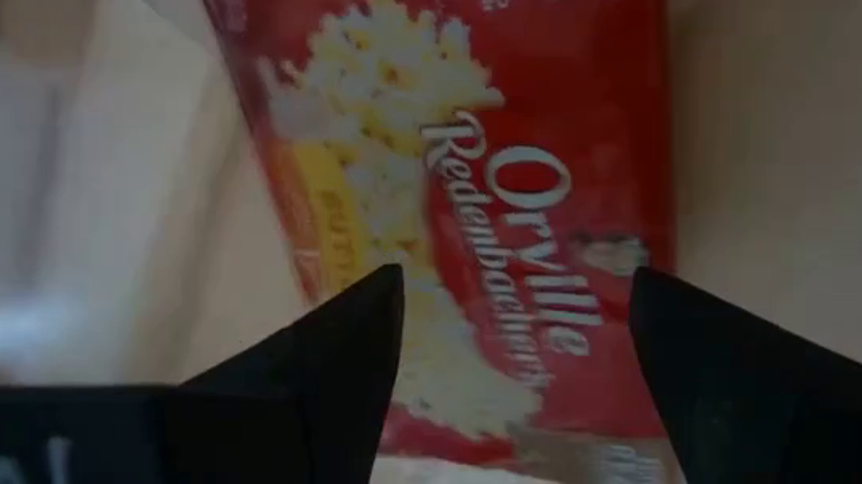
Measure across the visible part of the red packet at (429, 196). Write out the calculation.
Actual span: about 10.7 cm
Edges: (278, 202), (670, 189)
Span in pixels = sqrt((670 - 278)^2 + (202 - 189)^2) = 392 px
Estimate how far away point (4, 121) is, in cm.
19.7
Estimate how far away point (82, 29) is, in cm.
16.8
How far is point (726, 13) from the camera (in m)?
0.114
